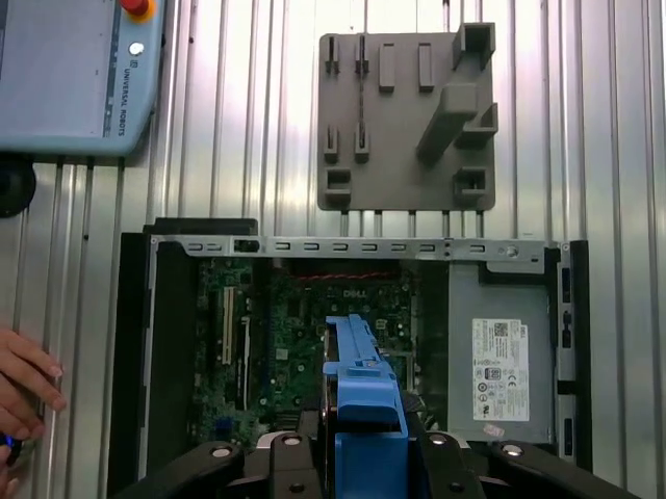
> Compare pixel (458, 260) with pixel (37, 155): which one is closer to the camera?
Pixel (458, 260).
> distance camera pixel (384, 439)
12.1 cm.
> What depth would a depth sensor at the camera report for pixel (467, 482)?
9.4 cm.
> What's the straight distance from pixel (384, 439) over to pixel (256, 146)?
44.1 cm.
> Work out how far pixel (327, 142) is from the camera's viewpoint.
47.0 cm.
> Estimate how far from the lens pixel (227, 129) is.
50.9 cm.
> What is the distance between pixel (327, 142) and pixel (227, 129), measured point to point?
13.3 cm.
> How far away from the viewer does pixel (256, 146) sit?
50.6 cm.
